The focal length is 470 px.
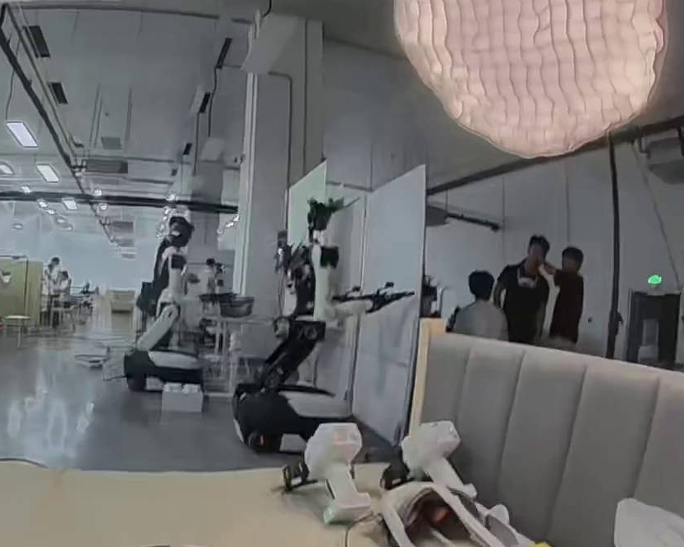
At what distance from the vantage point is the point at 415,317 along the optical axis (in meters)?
2.814

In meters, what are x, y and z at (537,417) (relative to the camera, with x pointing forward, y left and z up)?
(0.844, -0.390, -0.252)

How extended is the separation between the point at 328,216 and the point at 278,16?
7.439 feet

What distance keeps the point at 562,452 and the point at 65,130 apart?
7.693 metres

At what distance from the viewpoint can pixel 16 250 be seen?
5741mm

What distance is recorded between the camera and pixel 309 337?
275.8cm

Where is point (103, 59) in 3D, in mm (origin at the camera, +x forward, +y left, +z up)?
(6059, 3311, 3424)

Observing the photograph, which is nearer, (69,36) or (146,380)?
(146,380)

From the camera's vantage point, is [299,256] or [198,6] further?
[198,6]

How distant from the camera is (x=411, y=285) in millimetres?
2859

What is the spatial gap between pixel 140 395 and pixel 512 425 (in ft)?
11.257

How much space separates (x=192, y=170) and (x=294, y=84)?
2.150m

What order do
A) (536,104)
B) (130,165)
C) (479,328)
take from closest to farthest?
(536,104) → (479,328) → (130,165)

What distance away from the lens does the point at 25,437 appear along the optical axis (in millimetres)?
2138

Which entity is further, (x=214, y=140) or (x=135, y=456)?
(x=214, y=140)

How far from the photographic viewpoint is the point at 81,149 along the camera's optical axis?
6.584 m

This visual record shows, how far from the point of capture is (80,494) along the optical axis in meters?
0.697

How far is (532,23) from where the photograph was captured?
3.698 ft

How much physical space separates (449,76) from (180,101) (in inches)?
260.57

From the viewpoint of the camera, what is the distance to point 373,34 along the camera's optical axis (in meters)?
6.096

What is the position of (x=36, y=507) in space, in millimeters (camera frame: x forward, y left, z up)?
(600, 503, -401)

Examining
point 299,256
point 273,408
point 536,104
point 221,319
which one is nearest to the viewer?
point 536,104

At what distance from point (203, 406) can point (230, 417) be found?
0.359 metres
